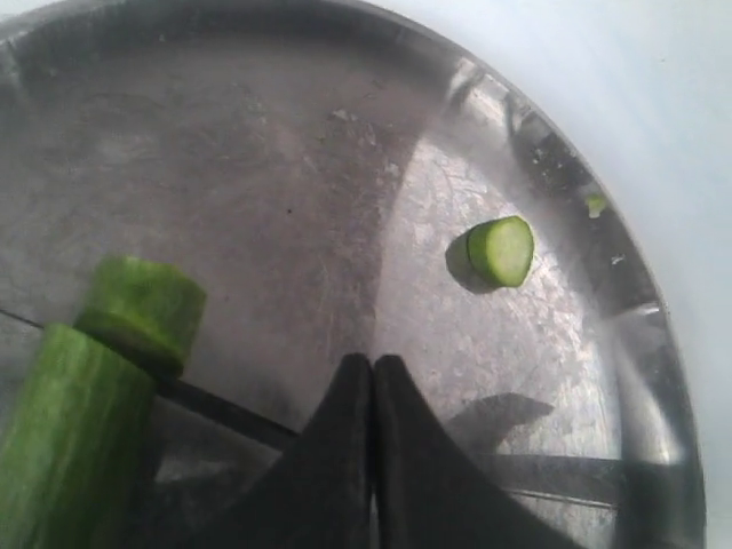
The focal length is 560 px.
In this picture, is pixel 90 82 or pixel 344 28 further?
pixel 344 28

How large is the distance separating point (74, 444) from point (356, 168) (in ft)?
0.356

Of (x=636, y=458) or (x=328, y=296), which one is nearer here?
(x=328, y=296)

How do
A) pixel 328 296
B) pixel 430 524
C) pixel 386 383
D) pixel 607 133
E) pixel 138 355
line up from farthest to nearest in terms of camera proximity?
pixel 607 133, pixel 328 296, pixel 138 355, pixel 386 383, pixel 430 524

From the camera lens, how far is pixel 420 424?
3.46 inches

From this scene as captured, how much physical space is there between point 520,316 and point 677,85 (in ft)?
0.571

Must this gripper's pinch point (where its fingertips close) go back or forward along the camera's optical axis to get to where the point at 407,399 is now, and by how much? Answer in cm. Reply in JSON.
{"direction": "back", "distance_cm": 2.4}

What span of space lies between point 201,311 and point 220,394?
2.1cm

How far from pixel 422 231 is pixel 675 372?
11.0 centimetres

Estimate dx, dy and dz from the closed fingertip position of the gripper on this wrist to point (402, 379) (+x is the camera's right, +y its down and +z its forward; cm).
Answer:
(0.5, -0.8, -1.5)

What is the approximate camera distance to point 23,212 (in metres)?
0.130

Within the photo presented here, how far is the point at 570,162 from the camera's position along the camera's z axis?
207 mm

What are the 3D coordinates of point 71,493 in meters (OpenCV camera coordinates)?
(-0.056, 0.047, 0.109)

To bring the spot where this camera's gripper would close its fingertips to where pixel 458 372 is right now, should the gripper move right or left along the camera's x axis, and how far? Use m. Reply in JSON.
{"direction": "right", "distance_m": 0.028}

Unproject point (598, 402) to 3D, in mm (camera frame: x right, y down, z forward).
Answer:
(83, 55, 202)

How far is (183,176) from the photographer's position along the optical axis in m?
0.152

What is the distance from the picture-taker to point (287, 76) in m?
0.173

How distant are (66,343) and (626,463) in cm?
18.2

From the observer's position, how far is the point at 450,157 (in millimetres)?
197

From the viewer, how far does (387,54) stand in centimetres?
18.8

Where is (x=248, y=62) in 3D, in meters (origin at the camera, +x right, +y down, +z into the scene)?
(-0.034, -0.055, 0.166)

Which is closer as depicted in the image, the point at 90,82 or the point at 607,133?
the point at 90,82

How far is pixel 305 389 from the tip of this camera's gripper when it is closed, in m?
0.040

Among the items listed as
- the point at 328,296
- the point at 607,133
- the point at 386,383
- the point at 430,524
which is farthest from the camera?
the point at 607,133

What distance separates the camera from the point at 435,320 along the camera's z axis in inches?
7.06

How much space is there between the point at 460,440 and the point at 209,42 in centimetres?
13.8

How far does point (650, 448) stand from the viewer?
20.2 cm
